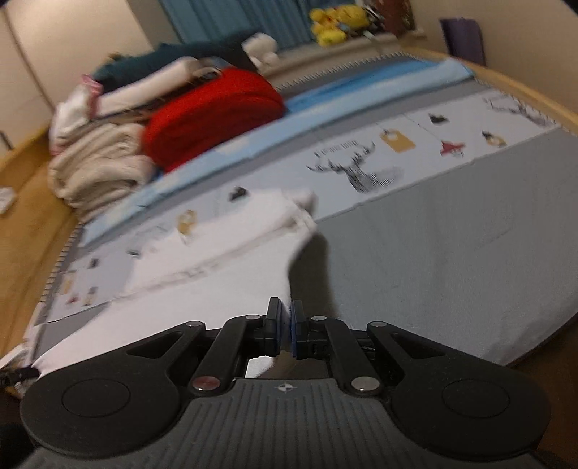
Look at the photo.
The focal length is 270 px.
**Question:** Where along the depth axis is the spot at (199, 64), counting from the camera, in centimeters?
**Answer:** 91.0

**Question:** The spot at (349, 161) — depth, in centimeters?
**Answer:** 64.1

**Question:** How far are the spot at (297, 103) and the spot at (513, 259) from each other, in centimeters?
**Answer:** 100.1

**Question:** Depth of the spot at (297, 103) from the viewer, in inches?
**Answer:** 41.1

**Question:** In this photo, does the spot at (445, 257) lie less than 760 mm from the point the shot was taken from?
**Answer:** Yes.

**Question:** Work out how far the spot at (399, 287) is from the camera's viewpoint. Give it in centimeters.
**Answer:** 37.9

